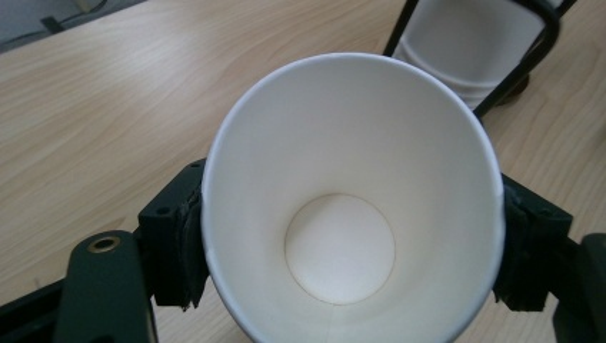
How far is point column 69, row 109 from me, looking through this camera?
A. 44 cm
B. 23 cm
B. 23 cm

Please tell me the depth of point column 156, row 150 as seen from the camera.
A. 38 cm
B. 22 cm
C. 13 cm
B. 22 cm

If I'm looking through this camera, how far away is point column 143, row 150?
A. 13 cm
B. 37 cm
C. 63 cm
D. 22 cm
D. 22 cm

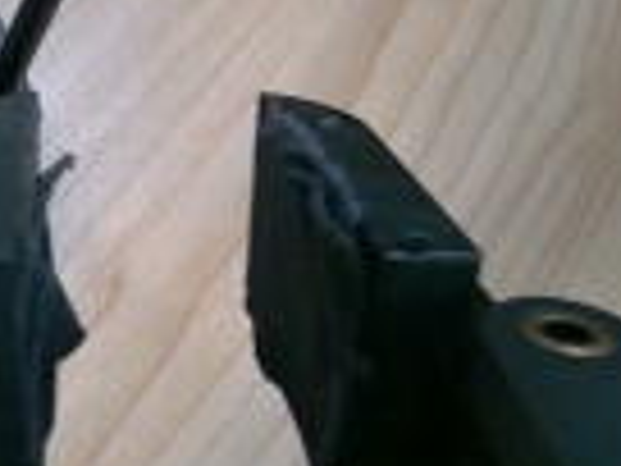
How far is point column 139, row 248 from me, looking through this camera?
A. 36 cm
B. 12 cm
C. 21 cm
C. 21 cm

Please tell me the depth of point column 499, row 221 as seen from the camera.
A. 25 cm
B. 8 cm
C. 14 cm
A. 25 cm

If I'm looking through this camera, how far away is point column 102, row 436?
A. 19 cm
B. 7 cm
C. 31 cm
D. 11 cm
A. 19 cm

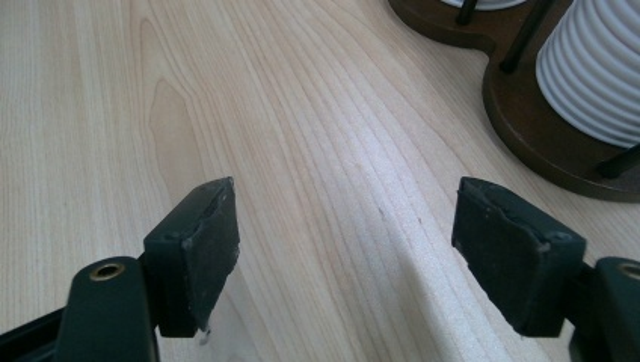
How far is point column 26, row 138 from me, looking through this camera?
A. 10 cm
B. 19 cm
B. 19 cm

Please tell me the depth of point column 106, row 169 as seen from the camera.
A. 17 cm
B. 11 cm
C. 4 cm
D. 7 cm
A. 17 cm

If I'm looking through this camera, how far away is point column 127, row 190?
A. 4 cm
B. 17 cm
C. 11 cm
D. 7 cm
B. 17 cm

